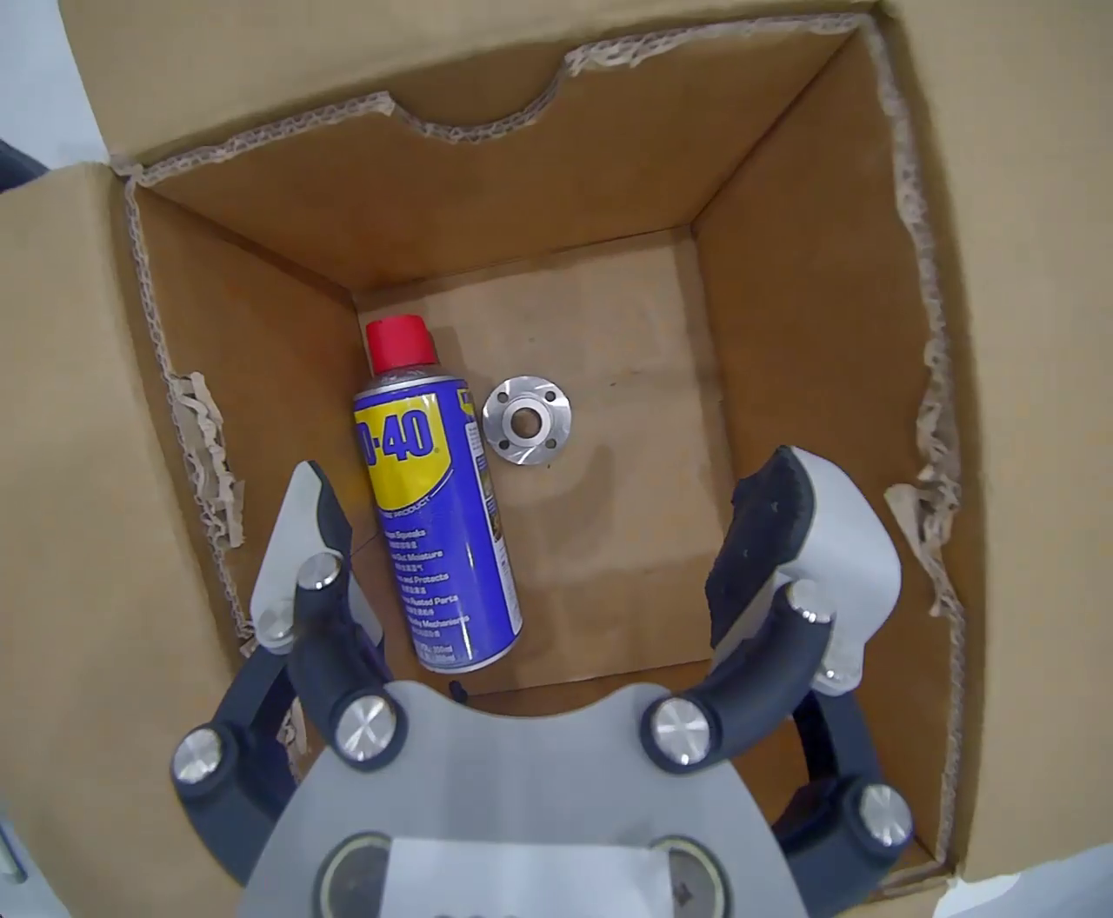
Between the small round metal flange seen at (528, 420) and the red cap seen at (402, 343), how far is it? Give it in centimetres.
roughly 8.7cm

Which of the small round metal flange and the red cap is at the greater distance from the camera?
the small round metal flange

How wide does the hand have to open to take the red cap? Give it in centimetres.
roughly 3.3cm

